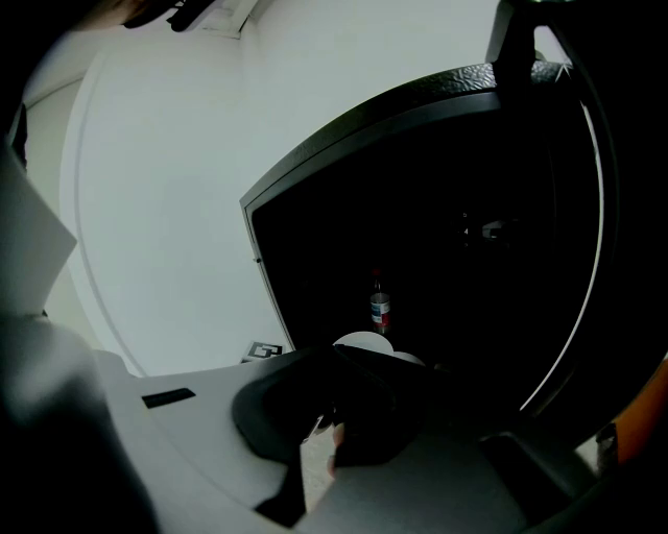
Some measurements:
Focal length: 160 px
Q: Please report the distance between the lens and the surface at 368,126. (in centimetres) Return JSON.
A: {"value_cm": 8.1}
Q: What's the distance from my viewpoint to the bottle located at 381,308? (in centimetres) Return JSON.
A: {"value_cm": 43.8}
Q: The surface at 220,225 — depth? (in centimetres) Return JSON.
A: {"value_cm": 58.8}
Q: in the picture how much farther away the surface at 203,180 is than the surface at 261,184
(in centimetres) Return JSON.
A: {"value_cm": 33.2}
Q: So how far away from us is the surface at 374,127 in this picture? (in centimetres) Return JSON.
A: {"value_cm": 7.9}
